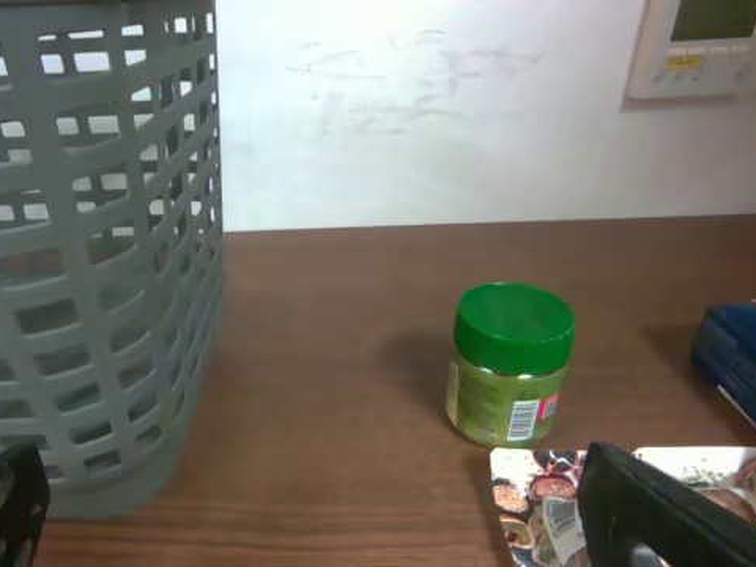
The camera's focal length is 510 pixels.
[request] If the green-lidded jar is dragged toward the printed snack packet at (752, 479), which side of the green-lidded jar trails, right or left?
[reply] left
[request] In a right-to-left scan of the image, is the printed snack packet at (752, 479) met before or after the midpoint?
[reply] before
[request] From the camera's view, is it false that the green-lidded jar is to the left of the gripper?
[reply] yes
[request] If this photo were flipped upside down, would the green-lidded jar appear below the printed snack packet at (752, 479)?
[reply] yes
